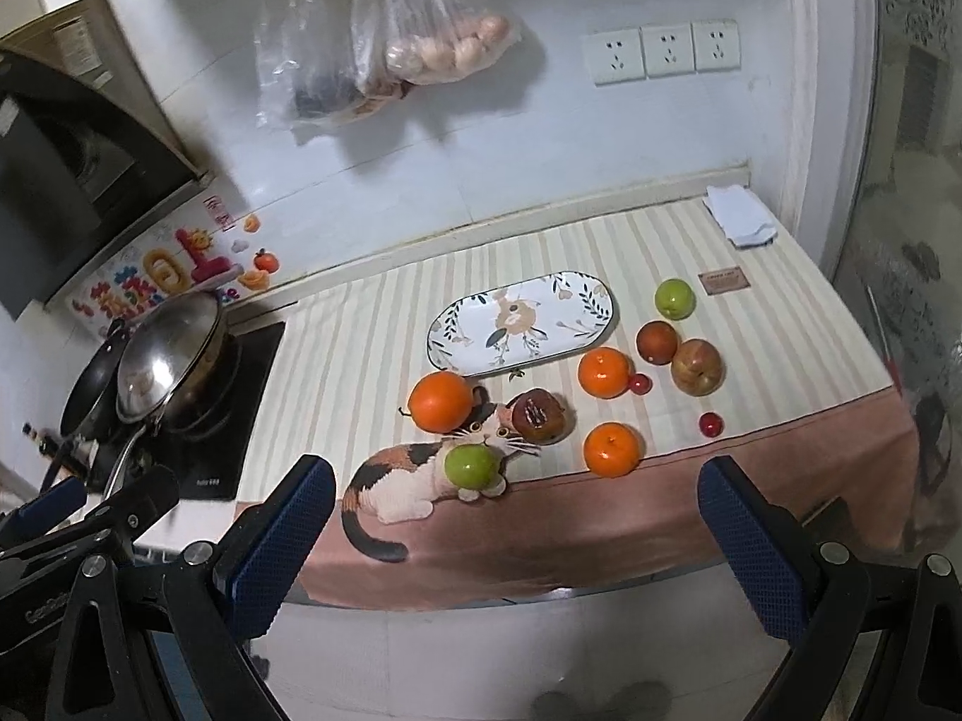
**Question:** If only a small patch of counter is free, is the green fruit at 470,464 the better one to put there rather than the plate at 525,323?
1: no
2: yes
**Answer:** 2: yes

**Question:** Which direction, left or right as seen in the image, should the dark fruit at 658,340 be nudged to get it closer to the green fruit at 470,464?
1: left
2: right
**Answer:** 1: left

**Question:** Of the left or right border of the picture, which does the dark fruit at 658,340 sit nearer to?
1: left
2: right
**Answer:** 2: right

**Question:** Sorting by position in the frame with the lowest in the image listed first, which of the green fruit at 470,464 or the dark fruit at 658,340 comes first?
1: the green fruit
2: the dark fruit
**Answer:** 1: the green fruit

